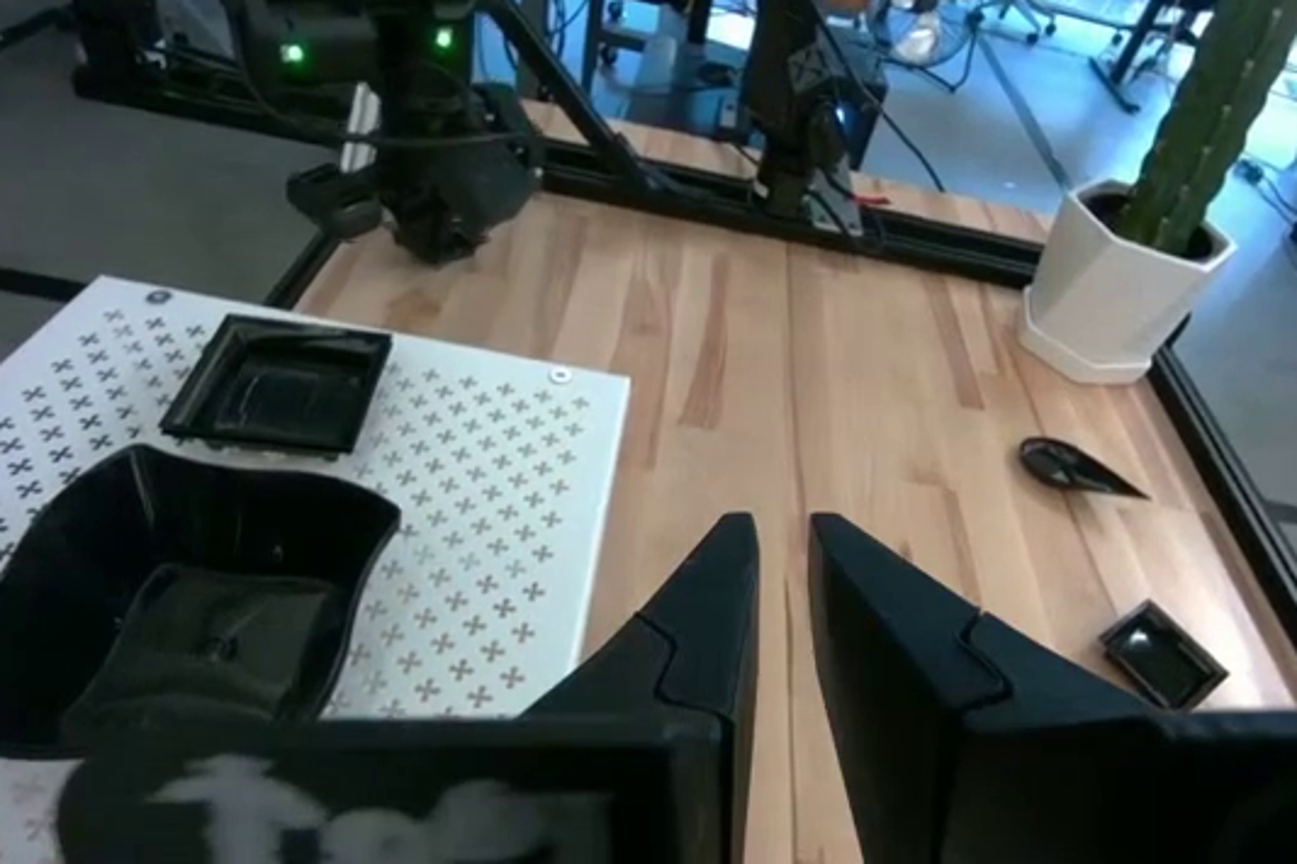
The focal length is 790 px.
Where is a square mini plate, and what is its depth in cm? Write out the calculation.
Position in the image: (276, 393)
Opposite edges: (191, 376), (370, 397)
Size in pixels = √((370 − 191)² + (397 − 376)²) = 180 px
True size ≈ 6.3 cm
Depth = focal length × true size ÷ size in pixels = 790 × 6.3 ÷ 180 = 27.6 cm
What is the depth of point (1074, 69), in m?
4.52
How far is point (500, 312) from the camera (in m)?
0.62
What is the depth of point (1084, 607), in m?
0.52
